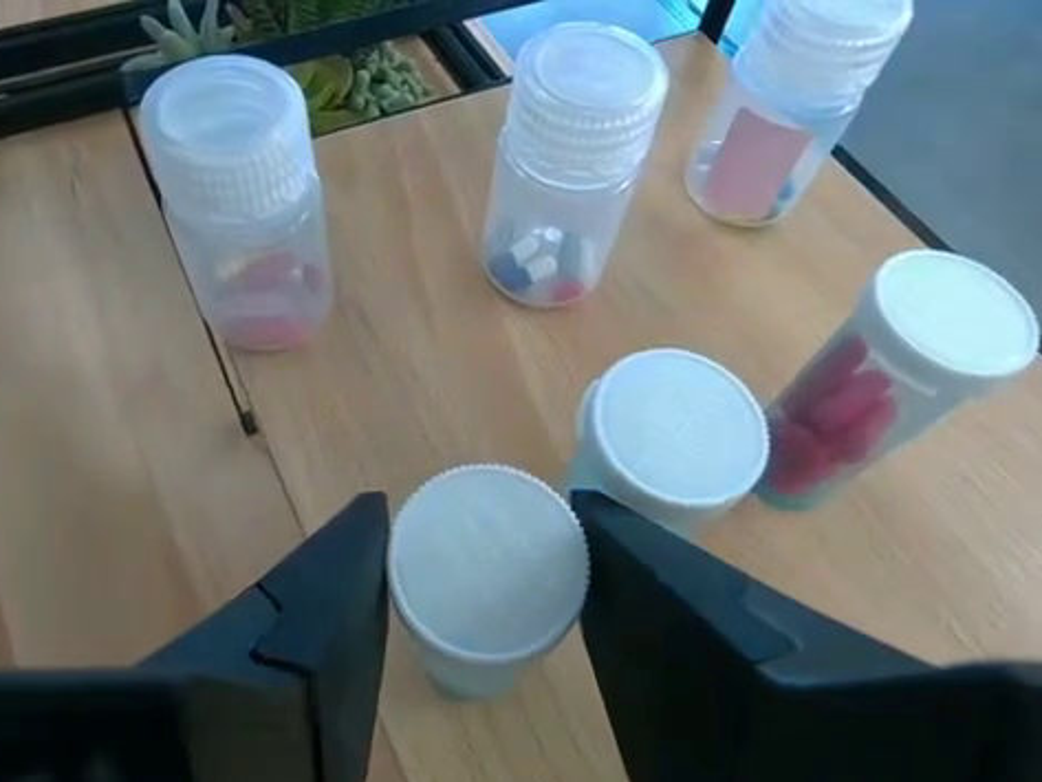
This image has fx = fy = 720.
the cap seen at column 223, row 120 est. width: 2.9 centimetres
camera range to the cap seen at column 223, row 120: 13.1 centimetres
